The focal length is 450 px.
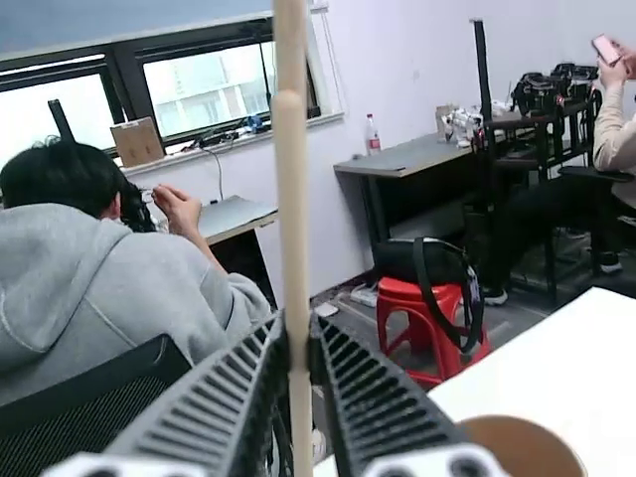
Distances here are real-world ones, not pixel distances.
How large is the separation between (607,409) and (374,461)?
1.657 feet

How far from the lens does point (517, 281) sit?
7.215 ft

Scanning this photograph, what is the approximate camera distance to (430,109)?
9.915ft

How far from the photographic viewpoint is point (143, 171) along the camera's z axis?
2255 millimetres

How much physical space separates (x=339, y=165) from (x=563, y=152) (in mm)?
1158

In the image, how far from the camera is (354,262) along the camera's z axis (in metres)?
2.925

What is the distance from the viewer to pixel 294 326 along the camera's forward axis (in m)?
0.121

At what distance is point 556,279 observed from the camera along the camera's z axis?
6.711ft

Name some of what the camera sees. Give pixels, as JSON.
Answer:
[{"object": "slim pale wooden chopstick", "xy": [292, 199]}]

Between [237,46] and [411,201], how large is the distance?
1348 millimetres

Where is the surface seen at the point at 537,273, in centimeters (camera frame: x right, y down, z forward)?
(112.0, 19.8, 221.3)

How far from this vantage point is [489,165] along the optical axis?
2.239 meters

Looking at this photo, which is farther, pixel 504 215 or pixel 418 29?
pixel 418 29

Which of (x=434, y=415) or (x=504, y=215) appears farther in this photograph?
(x=504, y=215)

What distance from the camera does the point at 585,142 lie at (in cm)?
213.1

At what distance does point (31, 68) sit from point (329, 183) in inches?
64.14

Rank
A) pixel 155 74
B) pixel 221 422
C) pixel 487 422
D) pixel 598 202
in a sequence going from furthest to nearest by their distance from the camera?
pixel 155 74, pixel 598 202, pixel 487 422, pixel 221 422

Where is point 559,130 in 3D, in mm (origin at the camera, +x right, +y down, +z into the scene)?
(1152, -469, 2070)
